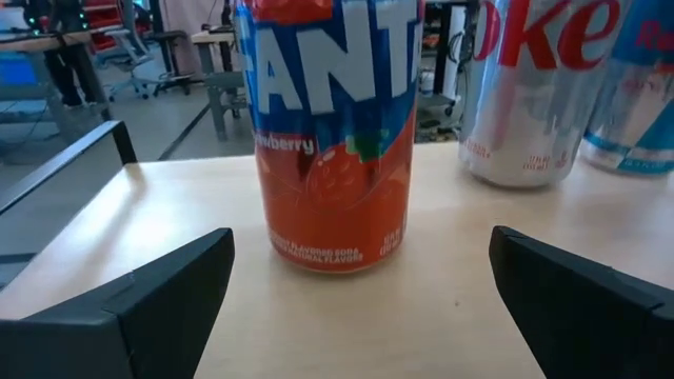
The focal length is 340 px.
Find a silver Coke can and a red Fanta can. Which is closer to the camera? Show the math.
Silver Coke can: pixel (541, 90), depth ≈ 16.7 cm
Red Fanta can: pixel (332, 131), depth ≈ 11.3 cm
Depths: 11.3 < 16.7
Answer: red Fanta can
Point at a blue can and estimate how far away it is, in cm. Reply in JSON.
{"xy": [637, 85], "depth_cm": 19.0}
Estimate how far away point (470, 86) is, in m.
0.20
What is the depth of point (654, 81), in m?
0.18
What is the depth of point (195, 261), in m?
0.08
